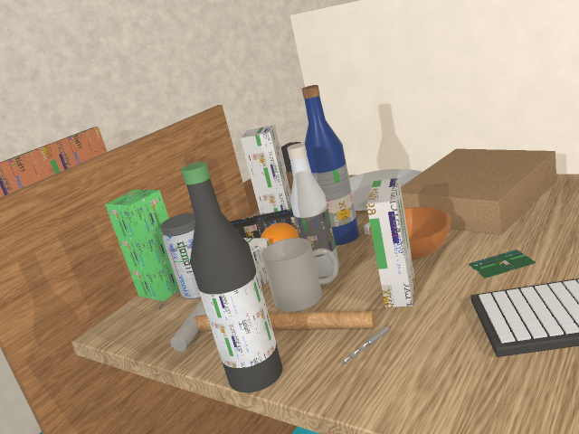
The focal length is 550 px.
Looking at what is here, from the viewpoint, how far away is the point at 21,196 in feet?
3.723

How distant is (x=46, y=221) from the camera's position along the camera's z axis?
1181mm

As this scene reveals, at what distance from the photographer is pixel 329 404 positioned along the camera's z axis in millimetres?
667

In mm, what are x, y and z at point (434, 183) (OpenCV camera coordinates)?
(284, -66, 1082)

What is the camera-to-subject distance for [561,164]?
1218 mm

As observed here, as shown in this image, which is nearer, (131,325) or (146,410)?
(131,325)

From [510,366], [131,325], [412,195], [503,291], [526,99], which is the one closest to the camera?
[510,366]

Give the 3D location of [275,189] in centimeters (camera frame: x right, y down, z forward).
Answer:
(-3.2, -6.3, 126.8)

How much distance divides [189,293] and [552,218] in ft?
2.152

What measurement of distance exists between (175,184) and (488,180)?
804 millimetres

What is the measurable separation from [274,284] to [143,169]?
65.1 cm

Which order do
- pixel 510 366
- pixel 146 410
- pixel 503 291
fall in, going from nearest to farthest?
1. pixel 510 366
2. pixel 503 291
3. pixel 146 410

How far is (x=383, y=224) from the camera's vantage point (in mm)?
778

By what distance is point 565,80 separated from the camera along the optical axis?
114.3 centimetres

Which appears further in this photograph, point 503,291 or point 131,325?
point 131,325

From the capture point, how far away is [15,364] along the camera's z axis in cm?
114.0

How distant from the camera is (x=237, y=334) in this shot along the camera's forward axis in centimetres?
68.7

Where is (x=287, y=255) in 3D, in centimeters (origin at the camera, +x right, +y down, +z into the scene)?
(-0.4, 6.5, 93.0)

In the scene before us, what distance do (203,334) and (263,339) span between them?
20.5cm

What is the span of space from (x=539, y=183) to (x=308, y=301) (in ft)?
1.710

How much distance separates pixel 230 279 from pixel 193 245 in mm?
62

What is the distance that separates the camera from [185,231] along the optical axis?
3.100 ft
